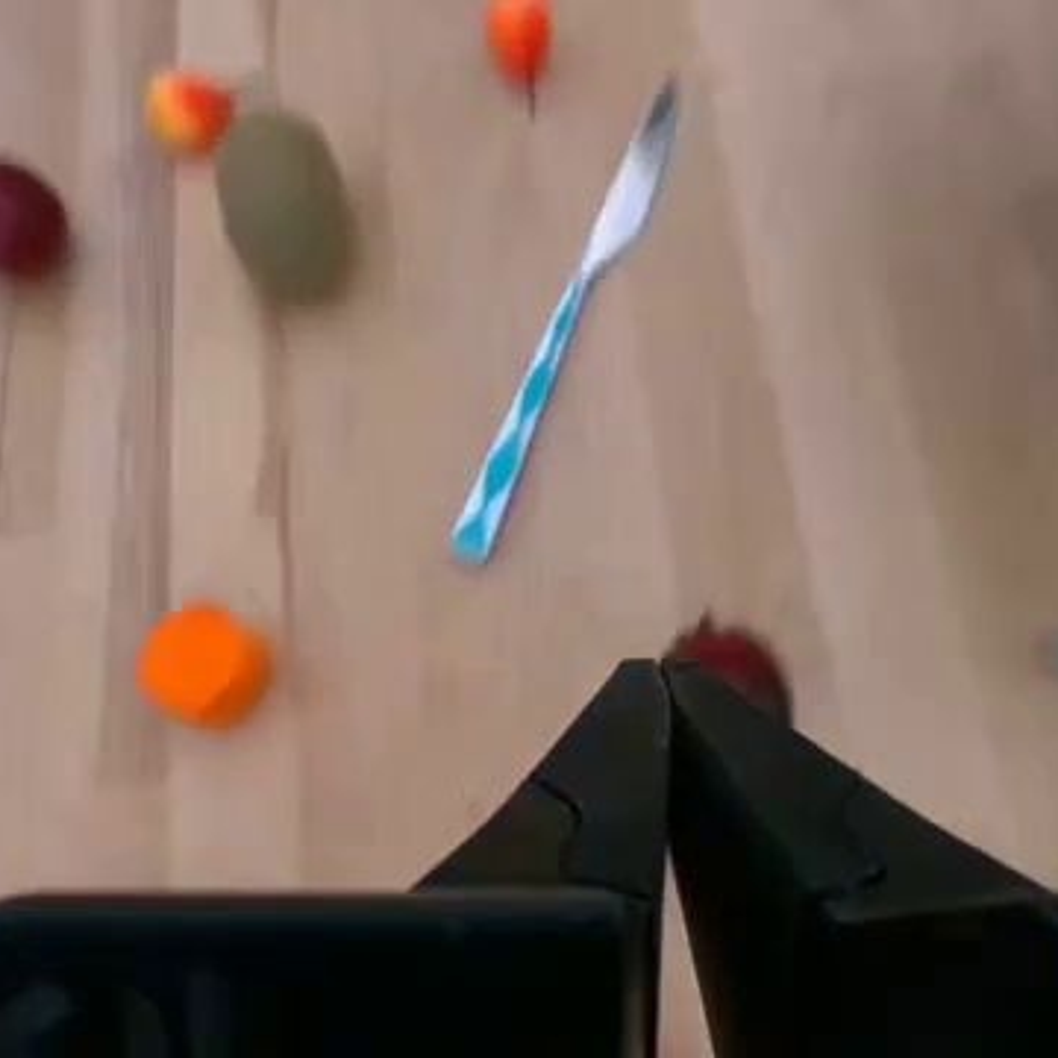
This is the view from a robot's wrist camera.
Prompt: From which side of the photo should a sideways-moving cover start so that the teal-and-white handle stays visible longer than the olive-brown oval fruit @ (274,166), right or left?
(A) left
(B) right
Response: A

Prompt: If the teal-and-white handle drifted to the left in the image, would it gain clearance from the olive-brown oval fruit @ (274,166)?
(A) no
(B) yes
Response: A

